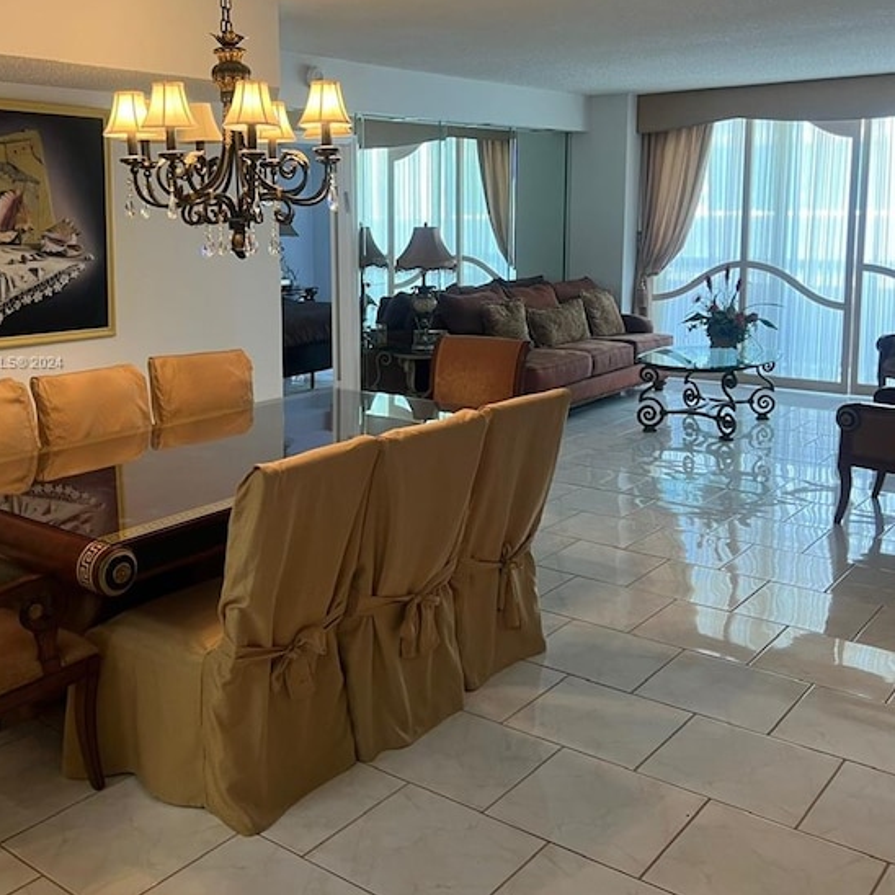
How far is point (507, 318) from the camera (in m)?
7.752
